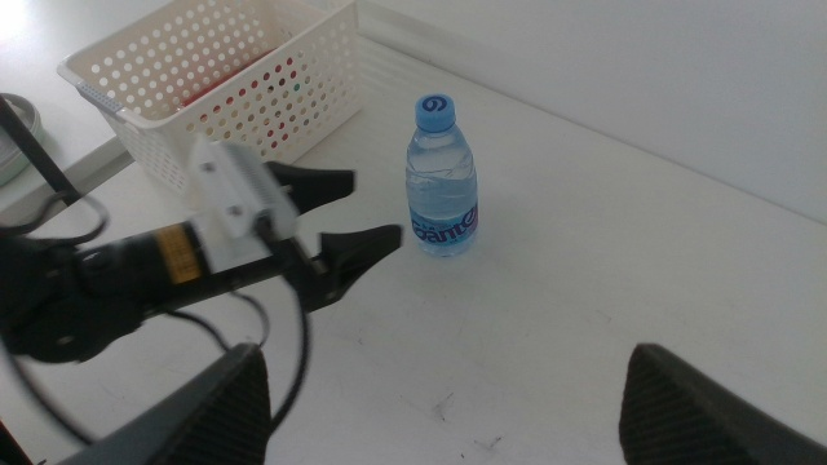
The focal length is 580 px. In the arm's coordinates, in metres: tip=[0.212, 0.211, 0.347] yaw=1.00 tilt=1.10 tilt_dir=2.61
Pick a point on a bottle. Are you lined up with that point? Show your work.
Bottle: pixel (443, 180)
Where the gripper would land if lowered vertically: below the image
Gap right in the image ≈ 0.000 m
Gap up in the image ≈ 0.309 m
Image right, in the arm's axes = (cos(yaw), sin(yaw)) = (cos(1.00), sin(1.00)) = (0.540, 0.841)
Image up, in the arm's axes = (-sin(yaw), cos(yaw)) = (-0.841, 0.540)
Move = gap right * image right + gap up * image up = 0.000 * (0.540, 0.841) + 0.309 * (-0.841, 0.540) = (-0.260, 0.167) m
New position = tip + move = (0.212, 0.211) + (-0.260, 0.167) = (-0.048, 0.378) m
Distance to move = sqrt((-0.260)^2 + 0.167^2) = 0.309 m
Lined up (within 0.02 m)? 0.309 >= 0.02, so no
